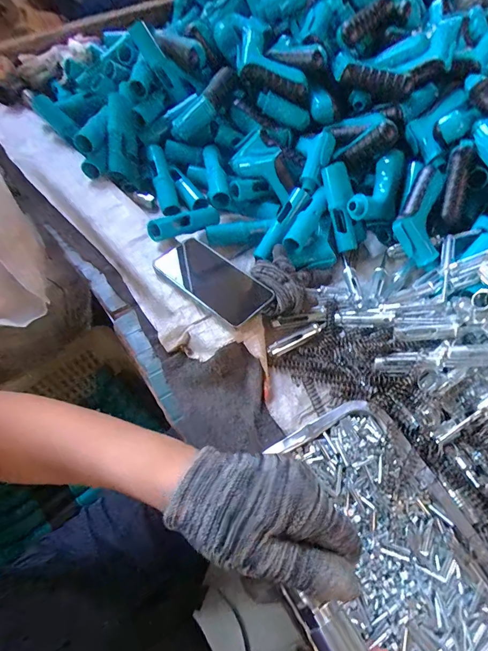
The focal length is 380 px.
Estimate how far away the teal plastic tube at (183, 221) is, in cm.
55.3
